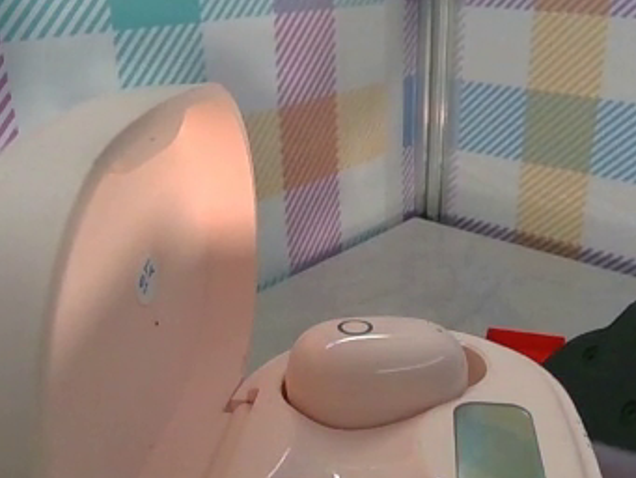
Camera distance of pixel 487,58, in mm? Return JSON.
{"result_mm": 869}
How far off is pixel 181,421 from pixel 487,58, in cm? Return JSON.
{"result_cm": 84.9}
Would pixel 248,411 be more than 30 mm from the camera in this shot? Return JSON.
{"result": true}
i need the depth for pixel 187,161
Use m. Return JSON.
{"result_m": 0.083}
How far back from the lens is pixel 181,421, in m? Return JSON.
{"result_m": 0.084}
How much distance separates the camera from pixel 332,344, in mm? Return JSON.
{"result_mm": 81}
